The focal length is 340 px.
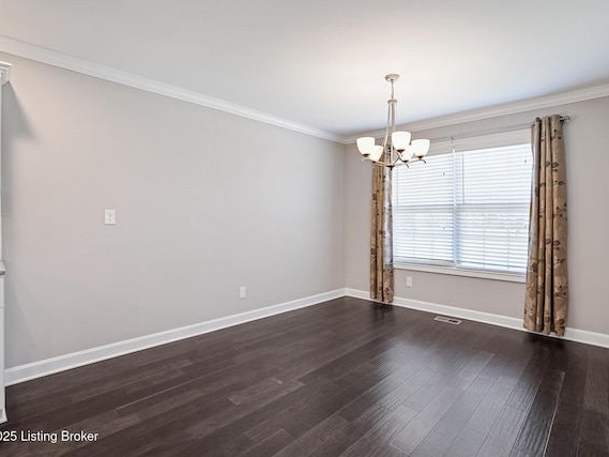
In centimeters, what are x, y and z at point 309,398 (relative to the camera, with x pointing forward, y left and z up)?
(235, -4, -117)

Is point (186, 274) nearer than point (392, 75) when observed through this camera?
No

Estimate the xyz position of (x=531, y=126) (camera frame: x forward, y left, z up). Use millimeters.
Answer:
(3587, -2446, 1094)

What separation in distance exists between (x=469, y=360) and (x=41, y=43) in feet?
13.9

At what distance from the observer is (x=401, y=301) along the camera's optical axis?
476 centimetres

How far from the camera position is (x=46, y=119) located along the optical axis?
2.75 meters

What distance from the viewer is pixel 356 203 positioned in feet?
17.4

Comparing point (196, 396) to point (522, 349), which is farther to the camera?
point (522, 349)

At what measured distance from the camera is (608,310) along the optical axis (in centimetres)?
318

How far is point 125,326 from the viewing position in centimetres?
316

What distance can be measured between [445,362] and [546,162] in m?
2.31

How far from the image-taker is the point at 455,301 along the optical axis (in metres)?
4.26

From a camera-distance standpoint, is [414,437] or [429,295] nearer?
[414,437]

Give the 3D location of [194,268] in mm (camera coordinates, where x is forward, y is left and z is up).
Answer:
(3623, 1143, -413)

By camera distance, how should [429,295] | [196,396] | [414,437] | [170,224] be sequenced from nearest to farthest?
[414,437] → [196,396] → [170,224] → [429,295]

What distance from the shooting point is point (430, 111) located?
4.02 metres

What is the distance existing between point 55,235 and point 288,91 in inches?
94.7

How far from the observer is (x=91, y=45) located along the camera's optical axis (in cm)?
262

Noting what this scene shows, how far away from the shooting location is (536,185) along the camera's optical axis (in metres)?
3.51

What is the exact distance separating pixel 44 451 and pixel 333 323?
2730 millimetres

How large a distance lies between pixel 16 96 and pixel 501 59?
12.2 feet

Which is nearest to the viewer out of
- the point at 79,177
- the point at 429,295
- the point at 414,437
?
the point at 414,437

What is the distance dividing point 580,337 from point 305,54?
3755 mm
